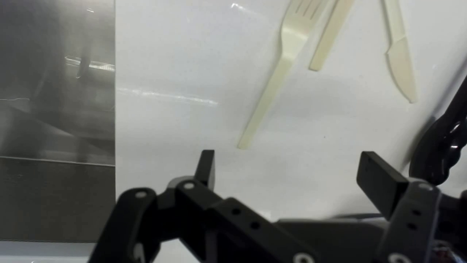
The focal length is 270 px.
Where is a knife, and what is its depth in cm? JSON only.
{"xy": [401, 65], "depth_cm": 22.6}
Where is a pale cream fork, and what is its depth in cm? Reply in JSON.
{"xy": [272, 87], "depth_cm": 22.0}
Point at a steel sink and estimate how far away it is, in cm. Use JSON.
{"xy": [58, 204], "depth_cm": 33.4}
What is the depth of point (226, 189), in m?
0.27
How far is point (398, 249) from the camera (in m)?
0.07
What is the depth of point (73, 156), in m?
0.40
